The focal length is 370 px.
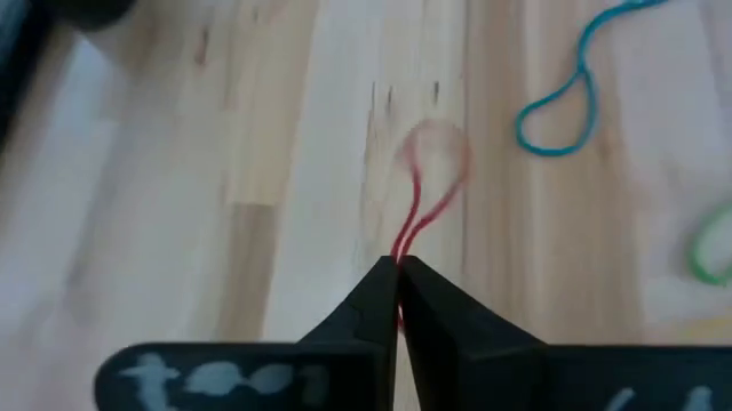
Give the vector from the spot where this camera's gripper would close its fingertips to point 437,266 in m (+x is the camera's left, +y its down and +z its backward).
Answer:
(-0.024, 0.009, -0.072)

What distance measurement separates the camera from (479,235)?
0.183 metres

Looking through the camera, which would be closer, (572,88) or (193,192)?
(572,88)

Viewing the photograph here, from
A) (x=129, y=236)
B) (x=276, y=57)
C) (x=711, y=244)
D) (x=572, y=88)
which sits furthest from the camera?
(x=276, y=57)

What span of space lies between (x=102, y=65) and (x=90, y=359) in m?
0.206

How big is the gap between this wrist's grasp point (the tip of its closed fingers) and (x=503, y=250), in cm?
8.8

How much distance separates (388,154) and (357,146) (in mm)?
19

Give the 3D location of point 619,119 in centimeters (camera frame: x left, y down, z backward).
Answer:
(-12.8, -4.6, -18.7)

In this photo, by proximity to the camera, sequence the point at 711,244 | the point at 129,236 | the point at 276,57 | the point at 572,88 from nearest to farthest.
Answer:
the point at 711,244 < the point at 572,88 < the point at 129,236 < the point at 276,57

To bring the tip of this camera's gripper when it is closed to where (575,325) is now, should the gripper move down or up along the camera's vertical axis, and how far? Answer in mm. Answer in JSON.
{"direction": "down", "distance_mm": 33}

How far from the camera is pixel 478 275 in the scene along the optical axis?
0.580 ft

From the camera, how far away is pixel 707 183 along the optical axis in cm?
17.0

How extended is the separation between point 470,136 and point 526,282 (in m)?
0.081

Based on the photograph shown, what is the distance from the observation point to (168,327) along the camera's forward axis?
19.9cm

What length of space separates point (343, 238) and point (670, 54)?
0.646 ft

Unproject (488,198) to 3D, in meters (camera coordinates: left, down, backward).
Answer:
(-0.061, -0.006, -0.187)

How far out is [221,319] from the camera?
195 millimetres

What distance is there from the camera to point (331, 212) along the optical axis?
0.201 meters

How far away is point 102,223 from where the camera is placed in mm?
228

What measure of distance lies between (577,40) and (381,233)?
6.05 inches

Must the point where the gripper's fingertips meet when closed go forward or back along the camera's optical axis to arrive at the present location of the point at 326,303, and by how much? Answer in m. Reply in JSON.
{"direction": "forward", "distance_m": 0.077}

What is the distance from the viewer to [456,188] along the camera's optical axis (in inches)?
7.56

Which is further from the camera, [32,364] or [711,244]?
[32,364]

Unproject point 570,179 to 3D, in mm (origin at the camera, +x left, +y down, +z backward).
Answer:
(-100, -15, -182)

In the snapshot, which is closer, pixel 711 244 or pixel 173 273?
pixel 711 244

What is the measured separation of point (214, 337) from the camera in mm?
192

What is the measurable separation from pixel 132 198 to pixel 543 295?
240 mm
